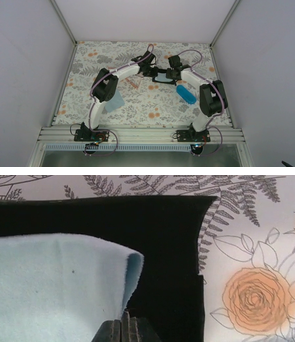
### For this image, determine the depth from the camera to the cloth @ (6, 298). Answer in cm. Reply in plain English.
Relative to the camera, the cloth @ (6, 298) sits at a depth of 12.8 cm.

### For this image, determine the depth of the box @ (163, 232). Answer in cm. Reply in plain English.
Relative to the camera, the box @ (163, 232) sits at a depth of 17.5 cm.

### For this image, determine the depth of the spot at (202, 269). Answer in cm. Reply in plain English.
Relative to the camera, the spot at (202, 269) sits at a depth of 18.1 cm.

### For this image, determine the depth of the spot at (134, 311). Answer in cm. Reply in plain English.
Relative to the camera, the spot at (134, 311) sits at a depth of 17.3 cm.

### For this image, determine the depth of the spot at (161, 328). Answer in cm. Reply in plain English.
Relative to the camera, the spot at (161, 328) sits at a depth of 16.9 cm.

